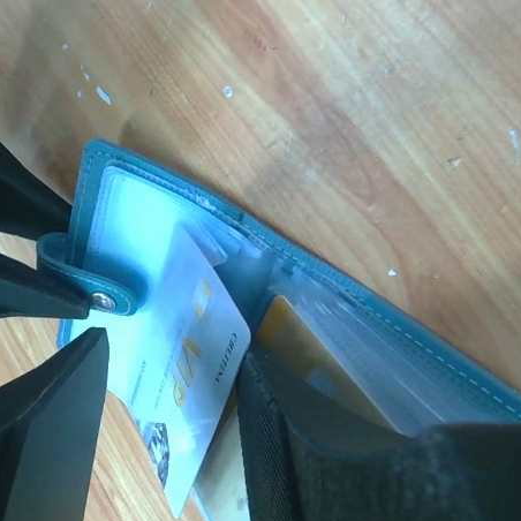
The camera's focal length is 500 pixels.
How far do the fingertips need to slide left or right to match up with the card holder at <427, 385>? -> 6.7 cm to the right
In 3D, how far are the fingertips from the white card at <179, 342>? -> Around 1.8 cm
